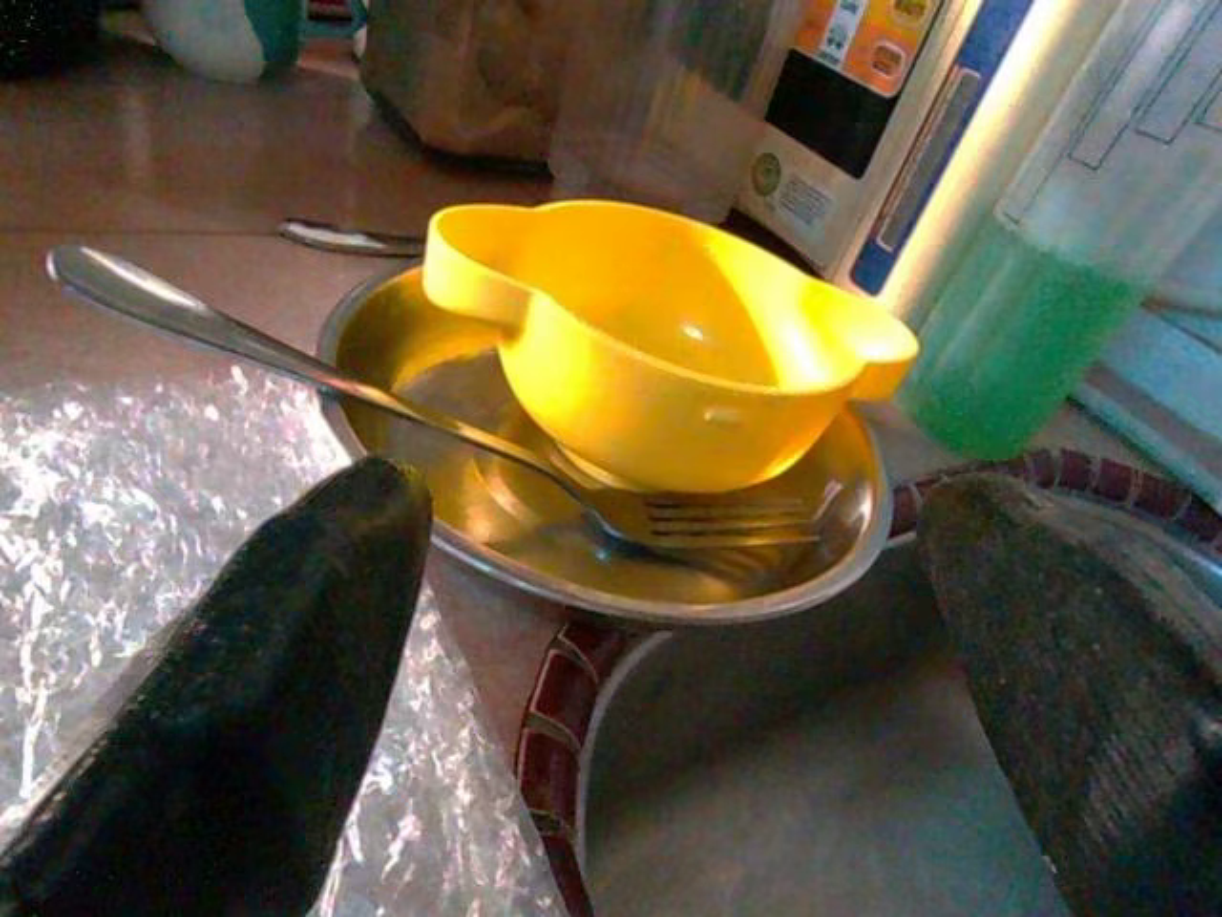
As the crow flies, the yellow bowl seen at (655, 405) to the fork seen at (655, 520) is four centimetres.
The yellow bowl seen at (655, 405) has a width of eleven centimetres.
The z-distance from the camera to the fork seen at (655, 520) is twenty-two centimetres.
